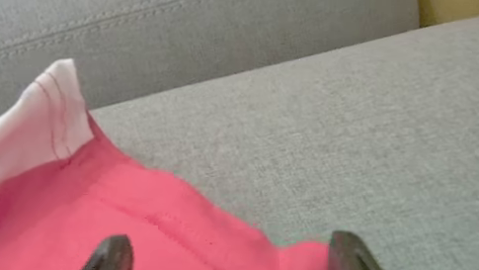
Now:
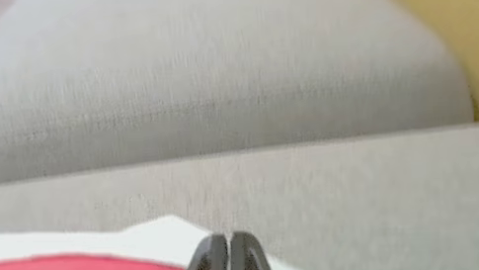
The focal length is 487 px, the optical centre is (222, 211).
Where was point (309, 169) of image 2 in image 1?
[211, 134]
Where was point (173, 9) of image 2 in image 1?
out of view
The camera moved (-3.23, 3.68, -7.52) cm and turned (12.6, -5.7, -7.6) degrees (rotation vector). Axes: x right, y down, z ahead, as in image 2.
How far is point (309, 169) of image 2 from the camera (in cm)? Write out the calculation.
In image 1: (211, 134)
Lens distortion: small
Without the rotation = (211, 134) rotated by (-12.6, 5.7, 7.6) degrees = (263, 244)
Parallax in y = 244 - 169 = 75 px
Pixels from centre = 244 - 211 = 33 px
Depth = (focal length * move down - pixels from centre * move ahead) / parallax = (487 * 3.68 - 33 * (-7.52)) / 75 = (1792.16 - (-248.16)) / 75 = 2040.32 / 75 = 27.2 cm
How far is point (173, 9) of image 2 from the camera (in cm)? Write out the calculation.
In image 1: out of view, so can't triangulate
Depth by eye ~ 55.1 cm
